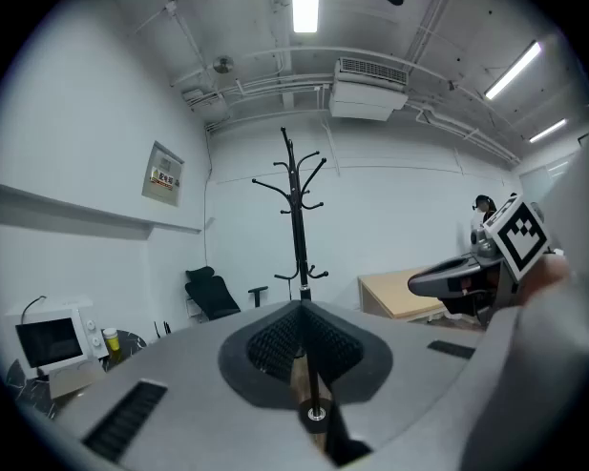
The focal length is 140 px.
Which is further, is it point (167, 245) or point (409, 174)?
point (409, 174)

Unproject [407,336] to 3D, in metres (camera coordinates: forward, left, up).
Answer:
(0.048, -0.051, -0.046)

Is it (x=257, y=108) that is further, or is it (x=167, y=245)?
(x=257, y=108)

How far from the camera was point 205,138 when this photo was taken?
168.3 cm

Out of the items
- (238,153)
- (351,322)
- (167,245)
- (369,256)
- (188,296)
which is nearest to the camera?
(351,322)

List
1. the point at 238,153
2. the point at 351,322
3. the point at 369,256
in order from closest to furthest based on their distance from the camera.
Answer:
the point at 351,322, the point at 369,256, the point at 238,153

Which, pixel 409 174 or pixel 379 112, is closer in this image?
pixel 379 112

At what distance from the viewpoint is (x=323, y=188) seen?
1711 mm

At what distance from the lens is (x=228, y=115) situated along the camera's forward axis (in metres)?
1.590

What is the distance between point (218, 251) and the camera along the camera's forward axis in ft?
5.520

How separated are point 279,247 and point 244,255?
429 mm

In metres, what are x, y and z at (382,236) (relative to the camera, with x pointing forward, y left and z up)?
(1.621, -1.084, -0.023)

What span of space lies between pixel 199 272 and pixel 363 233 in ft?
6.378

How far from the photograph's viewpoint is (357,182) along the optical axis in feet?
5.566

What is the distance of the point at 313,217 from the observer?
168.6cm

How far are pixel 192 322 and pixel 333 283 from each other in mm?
1658

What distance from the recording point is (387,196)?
1660 millimetres

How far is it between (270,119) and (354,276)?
8.238ft

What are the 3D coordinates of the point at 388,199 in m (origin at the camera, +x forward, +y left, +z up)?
(1.657, -1.222, 0.464)

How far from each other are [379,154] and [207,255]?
2711 millimetres

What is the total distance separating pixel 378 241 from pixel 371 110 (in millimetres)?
1783

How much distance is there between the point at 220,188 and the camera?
5.805ft

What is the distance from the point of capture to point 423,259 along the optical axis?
1559 millimetres
